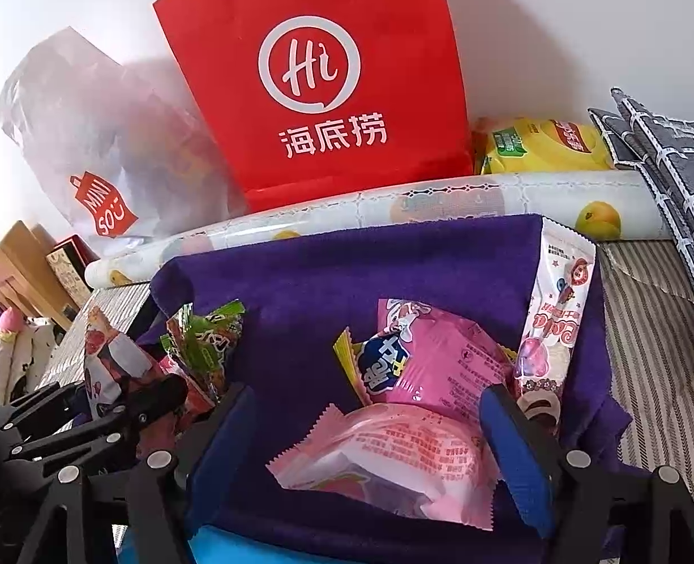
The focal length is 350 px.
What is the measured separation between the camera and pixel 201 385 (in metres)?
0.203

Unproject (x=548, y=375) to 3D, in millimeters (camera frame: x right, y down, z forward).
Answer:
(87, 40, 129)

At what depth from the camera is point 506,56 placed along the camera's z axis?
0.272m

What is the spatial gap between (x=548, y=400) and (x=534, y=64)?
32.8 cm

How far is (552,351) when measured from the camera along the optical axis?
13.3cm

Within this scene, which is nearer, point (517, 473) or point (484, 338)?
point (517, 473)

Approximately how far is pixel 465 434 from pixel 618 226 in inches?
8.39

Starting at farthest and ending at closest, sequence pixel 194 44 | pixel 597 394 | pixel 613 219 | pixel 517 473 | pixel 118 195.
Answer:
pixel 118 195, pixel 194 44, pixel 613 219, pixel 597 394, pixel 517 473

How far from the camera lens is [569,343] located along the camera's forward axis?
0.131 metres

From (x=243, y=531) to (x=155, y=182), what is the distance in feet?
1.068

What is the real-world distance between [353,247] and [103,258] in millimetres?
355

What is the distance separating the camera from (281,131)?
0.922ft

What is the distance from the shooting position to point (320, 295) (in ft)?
0.858

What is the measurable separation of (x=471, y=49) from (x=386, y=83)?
13.6 cm

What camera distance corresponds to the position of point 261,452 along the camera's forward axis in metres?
0.184

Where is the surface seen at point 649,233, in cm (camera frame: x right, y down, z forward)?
(23.8, -4.2, 19.7)

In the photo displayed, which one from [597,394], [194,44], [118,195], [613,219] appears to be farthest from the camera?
[118,195]

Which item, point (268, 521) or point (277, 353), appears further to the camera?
point (277, 353)

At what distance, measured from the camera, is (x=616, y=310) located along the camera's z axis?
0.597ft

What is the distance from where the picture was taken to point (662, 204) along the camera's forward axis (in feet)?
0.585

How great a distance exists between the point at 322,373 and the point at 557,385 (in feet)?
0.452

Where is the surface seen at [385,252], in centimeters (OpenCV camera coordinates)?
(2.8, -2.1, 25.4)

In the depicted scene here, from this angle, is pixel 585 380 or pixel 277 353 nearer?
pixel 585 380
